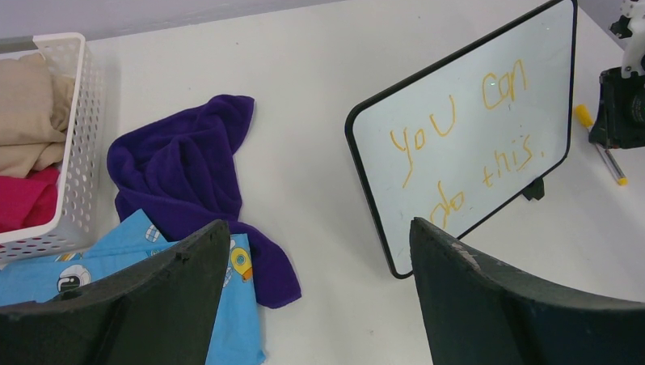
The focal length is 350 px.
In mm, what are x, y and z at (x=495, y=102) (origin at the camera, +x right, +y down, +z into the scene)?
(178, -82, 357)

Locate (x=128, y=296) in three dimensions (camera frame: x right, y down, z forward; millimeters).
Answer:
(-41, 24, 72)

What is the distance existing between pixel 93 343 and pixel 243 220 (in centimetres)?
38.0

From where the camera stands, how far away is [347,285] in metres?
0.402

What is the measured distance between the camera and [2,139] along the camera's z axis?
0.362 m

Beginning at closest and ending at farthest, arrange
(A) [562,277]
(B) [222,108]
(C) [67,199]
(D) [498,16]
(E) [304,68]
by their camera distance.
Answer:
(C) [67,199]
(A) [562,277]
(B) [222,108]
(E) [304,68]
(D) [498,16]

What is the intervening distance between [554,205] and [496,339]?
0.475m

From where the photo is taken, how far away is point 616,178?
1.586 ft

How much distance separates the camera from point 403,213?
0.350 meters

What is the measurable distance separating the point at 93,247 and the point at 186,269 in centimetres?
35.5

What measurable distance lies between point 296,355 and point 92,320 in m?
0.344

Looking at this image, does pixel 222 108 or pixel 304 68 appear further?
pixel 304 68

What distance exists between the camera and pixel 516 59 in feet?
1.144

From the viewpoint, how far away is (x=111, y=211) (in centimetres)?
43.2

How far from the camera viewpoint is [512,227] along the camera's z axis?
0.445m

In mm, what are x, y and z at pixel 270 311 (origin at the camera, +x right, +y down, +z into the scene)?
(-58, 143, 385)

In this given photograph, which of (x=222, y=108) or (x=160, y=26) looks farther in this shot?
(x=160, y=26)

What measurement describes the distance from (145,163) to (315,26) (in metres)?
0.372

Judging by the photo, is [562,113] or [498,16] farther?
[498,16]

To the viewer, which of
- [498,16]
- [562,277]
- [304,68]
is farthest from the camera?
[498,16]

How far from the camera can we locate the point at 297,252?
418 mm

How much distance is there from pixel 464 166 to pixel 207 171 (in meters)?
0.299

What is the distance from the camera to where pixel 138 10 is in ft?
1.871
